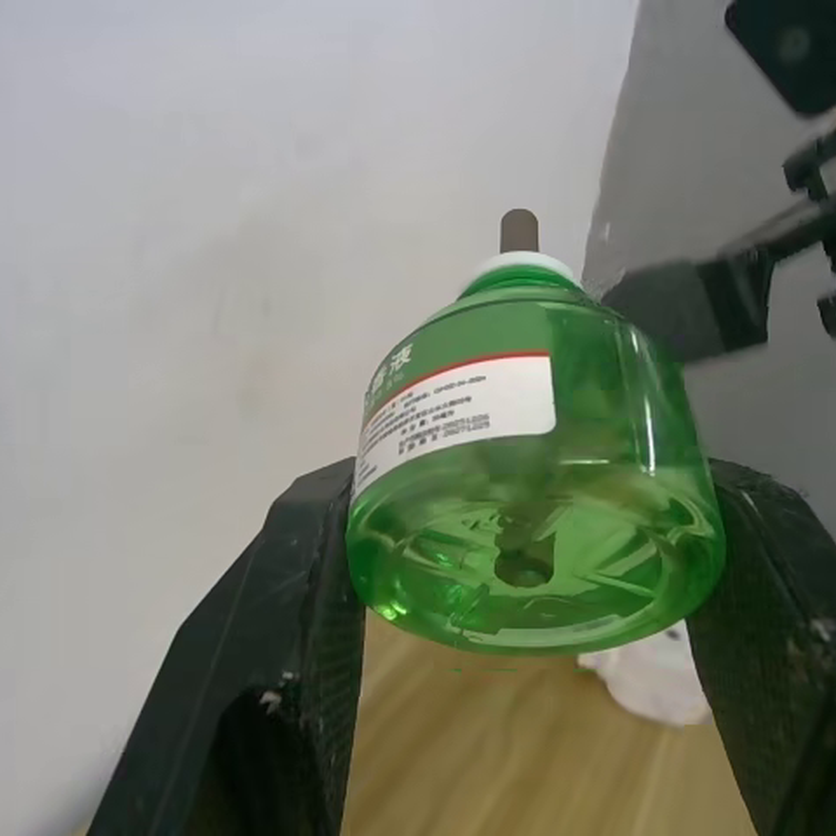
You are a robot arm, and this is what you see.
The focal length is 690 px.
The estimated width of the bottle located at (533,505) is 0.05 m.
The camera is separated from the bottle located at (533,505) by 0.07 m.
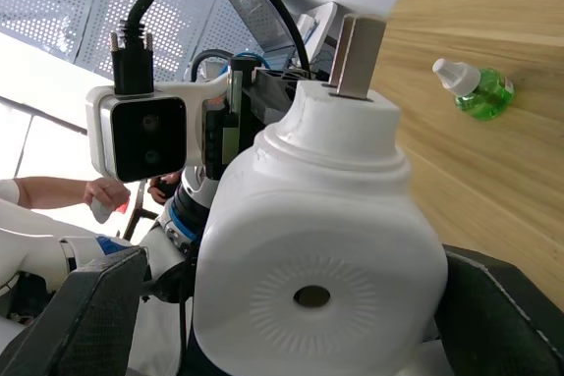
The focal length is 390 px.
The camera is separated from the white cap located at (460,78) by 0.35 m.
